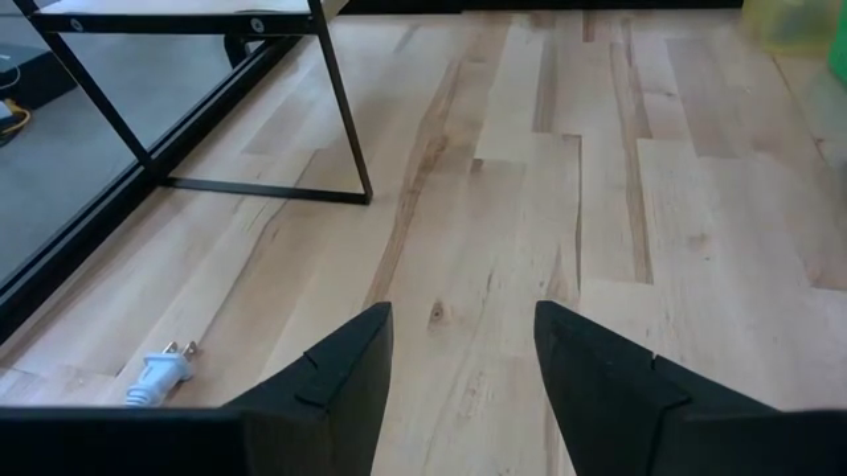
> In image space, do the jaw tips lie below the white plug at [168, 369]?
no
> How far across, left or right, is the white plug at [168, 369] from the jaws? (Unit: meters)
left: 0.153 meters
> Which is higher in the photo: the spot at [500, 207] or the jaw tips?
the spot at [500, 207]
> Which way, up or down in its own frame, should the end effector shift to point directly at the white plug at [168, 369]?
down
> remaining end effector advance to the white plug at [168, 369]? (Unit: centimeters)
9.9 centimeters
